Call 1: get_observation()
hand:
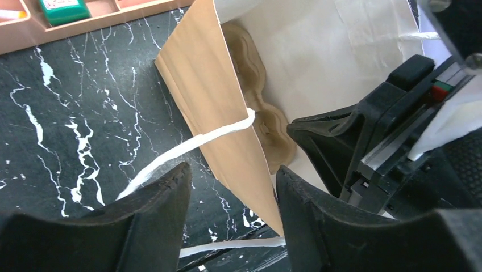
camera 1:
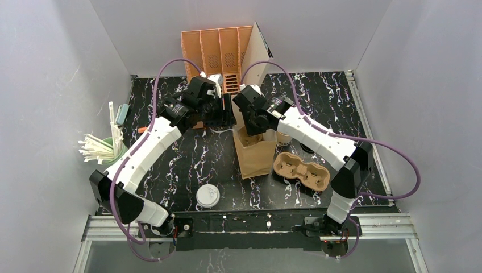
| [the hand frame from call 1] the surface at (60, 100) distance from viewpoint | 31.0 centimetres |
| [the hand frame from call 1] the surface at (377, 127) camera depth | 10.8 centimetres |
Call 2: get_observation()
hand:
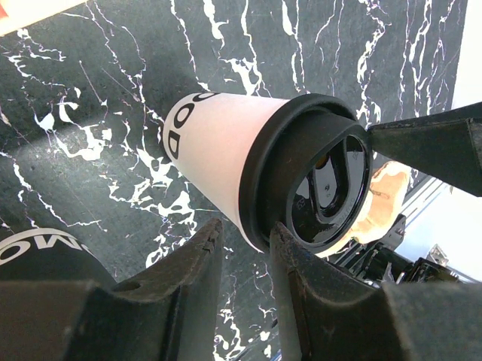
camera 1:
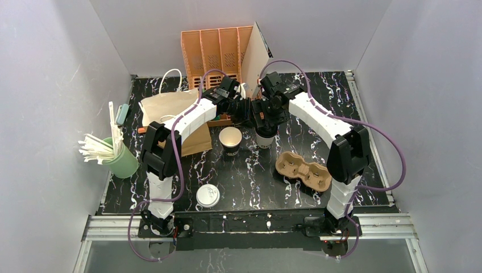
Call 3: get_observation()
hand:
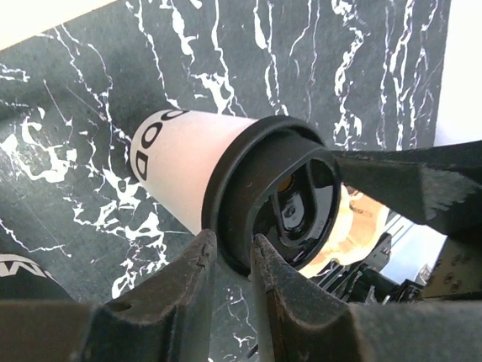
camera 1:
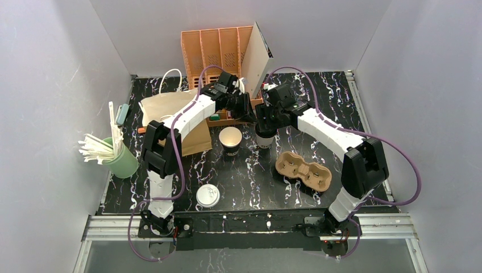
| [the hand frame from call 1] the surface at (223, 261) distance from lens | 44.4 centimetres |
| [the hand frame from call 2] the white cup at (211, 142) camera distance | 17.7 centimetres |
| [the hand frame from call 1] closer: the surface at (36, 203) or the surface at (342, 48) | the surface at (342, 48) |
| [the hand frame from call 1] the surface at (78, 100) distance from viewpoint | 31.8 centimetres |
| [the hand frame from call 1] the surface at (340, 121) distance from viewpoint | 15.6 centimetres |
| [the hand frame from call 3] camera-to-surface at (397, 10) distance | 41.2 centimetres |
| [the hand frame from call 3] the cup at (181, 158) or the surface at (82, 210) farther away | the surface at (82, 210) |
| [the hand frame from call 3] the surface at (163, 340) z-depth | 5.3 centimetres |
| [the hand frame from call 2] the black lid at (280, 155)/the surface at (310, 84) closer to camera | the black lid at (280, 155) |
